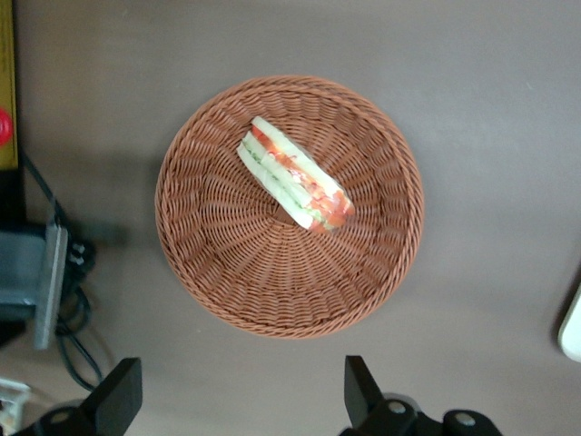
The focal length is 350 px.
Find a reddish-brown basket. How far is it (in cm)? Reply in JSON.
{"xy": [217, 273], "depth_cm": 43.7}
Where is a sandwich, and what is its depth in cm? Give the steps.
Location: (294, 185)
Edge pixels: (273, 196), (311, 157)
Span in the image = sqrt((311 - 273)**2 + (196 - 157)**2) = 54 px
Physical span ~ 5.0 cm
Depth = focal length * physical span / span in the image = 350 * 5.0 / 54 = 32.4 cm
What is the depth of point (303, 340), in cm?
48.1
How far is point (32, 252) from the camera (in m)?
0.397
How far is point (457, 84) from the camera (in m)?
0.396
